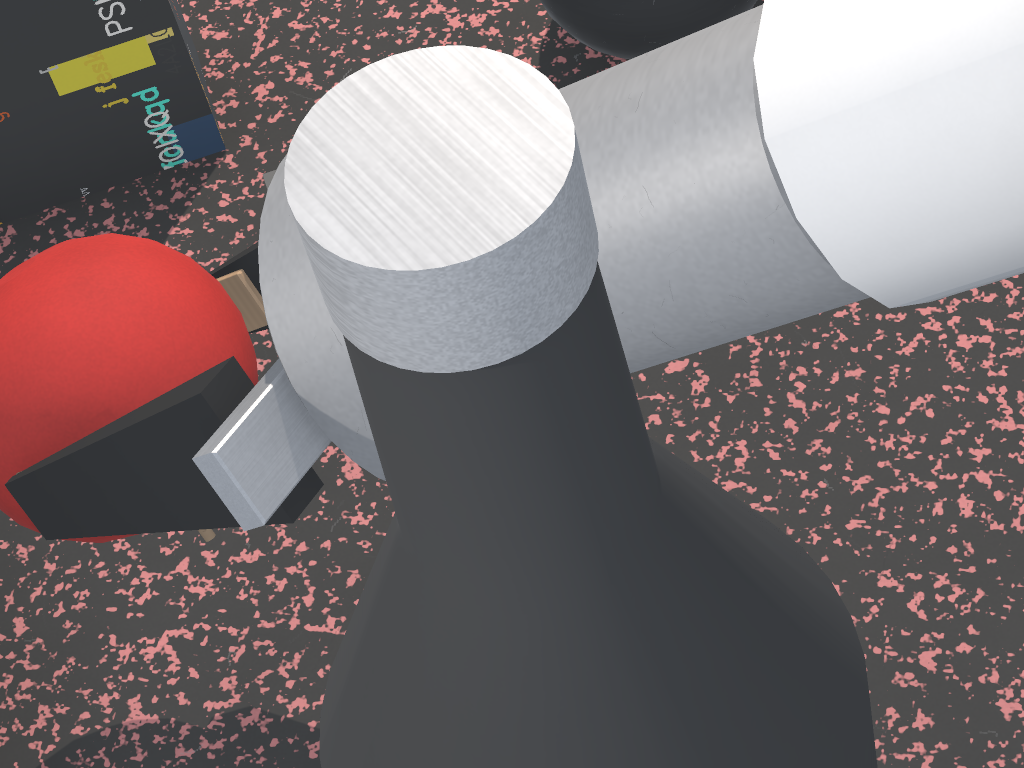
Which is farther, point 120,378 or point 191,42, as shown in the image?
point 191,42

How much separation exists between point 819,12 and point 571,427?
0.422 ft

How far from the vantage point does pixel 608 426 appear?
0.28 meters

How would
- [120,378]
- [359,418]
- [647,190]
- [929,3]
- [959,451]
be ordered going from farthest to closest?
[959,451] → [120,378] → [359,418] → [647,190] → [929,3]

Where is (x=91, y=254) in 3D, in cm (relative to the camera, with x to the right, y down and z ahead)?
(-8.3, -2.6, 50.4)

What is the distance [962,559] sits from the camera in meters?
0.57

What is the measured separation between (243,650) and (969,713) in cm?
16.5

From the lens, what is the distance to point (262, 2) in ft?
2.33

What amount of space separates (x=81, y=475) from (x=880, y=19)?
0.18 m

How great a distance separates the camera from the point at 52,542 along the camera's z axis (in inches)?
24.16

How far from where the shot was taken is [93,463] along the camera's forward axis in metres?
0.47

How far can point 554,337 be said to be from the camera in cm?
26.6

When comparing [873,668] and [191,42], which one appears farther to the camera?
[191,42]

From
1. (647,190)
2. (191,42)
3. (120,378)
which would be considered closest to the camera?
(647,190)

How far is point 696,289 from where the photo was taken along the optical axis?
40.8 cm

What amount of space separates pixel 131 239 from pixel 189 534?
114 millimetres

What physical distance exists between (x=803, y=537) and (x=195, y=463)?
189 millimetres

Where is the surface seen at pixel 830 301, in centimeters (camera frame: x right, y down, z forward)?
(5.1, -1.3, 40.7)

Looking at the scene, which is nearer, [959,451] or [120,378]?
[120,378]

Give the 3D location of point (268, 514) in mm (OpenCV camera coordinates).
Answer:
(-42, 22, 436)

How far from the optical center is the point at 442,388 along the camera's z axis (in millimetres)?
266

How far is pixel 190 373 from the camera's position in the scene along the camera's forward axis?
1.630 ft

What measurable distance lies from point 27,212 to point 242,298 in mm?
161
